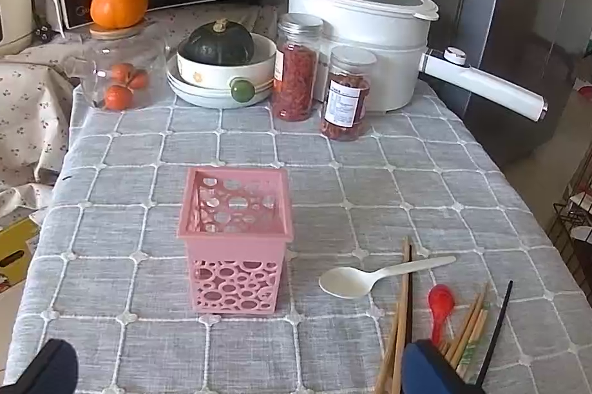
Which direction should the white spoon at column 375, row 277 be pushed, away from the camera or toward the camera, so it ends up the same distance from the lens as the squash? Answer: away from the camera
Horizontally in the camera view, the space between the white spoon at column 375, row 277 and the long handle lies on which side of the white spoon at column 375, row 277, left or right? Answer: right
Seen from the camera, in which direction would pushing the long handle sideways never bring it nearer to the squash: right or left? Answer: right
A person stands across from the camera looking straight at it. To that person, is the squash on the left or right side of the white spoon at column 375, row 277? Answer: right
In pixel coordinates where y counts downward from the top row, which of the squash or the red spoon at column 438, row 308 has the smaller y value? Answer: the squash
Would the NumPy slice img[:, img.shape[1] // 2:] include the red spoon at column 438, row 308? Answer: yes
